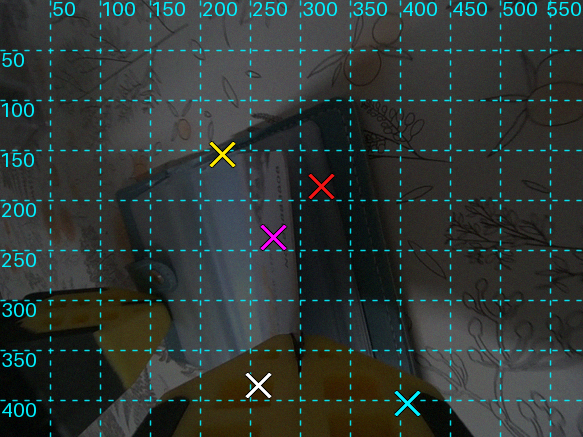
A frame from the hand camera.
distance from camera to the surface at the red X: 11.0 cm
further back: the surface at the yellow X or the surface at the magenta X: the surface at the yellow X
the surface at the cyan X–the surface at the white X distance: 2.9 cm
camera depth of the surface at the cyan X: 6.0 cm
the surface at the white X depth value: 7.1 cm
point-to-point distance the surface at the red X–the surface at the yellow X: 5.0 cm
